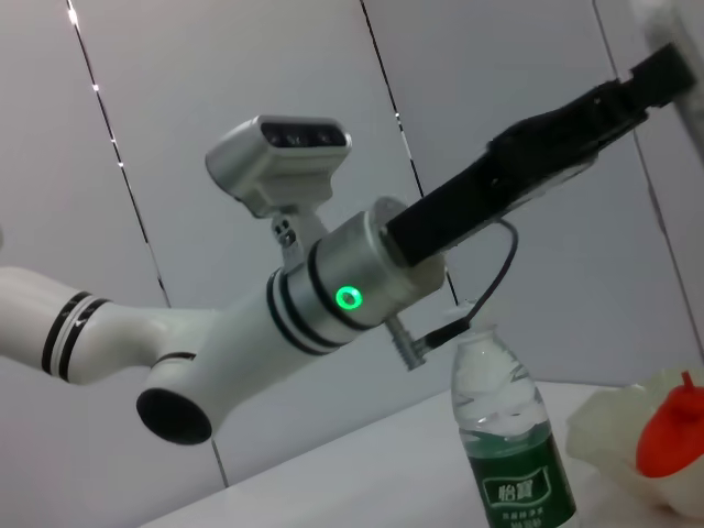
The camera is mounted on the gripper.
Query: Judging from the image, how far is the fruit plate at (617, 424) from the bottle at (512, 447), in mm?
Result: 162mm
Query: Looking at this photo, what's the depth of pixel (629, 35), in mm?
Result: 622mm
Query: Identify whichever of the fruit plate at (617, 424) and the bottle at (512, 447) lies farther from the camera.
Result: the fruit plate
